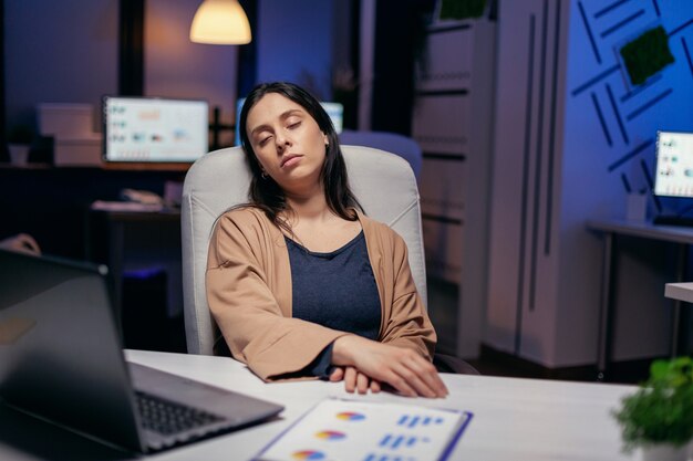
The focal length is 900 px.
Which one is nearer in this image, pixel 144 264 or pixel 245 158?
pixel 245 158

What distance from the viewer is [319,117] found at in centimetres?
207

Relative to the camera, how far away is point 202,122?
505cm

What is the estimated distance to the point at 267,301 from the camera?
173 centimetres

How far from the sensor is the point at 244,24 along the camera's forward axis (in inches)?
203

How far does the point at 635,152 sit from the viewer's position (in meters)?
4.51

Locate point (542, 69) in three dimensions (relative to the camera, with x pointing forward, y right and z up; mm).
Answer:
(4414, 963, 792)

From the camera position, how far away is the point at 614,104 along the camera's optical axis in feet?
14.5

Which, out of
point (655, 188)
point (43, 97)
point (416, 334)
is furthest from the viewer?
point (43, 97)

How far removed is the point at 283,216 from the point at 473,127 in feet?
9.30

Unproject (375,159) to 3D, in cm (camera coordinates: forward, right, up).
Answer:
(220, 7, 17)

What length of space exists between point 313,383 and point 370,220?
693 millimetres

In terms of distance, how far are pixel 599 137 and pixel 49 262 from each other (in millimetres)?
3719

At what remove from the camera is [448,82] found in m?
4.85

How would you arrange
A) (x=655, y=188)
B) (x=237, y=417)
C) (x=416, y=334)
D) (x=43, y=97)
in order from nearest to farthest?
(x=237, y=417) < (x=416, y=334) < (x=655, y=188) < (x=43, y=97)

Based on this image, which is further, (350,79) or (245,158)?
(350,79)

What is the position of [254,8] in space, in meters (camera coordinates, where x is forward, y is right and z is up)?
(5.91, -0.61, 1.46)

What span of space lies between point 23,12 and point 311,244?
13.2 feet

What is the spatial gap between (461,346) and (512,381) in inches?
134

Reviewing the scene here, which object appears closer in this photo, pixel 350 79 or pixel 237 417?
pixel 237 417

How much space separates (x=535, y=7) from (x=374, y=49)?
1.17m

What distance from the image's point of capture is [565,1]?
426 cm

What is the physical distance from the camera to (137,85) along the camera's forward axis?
5.61 meters
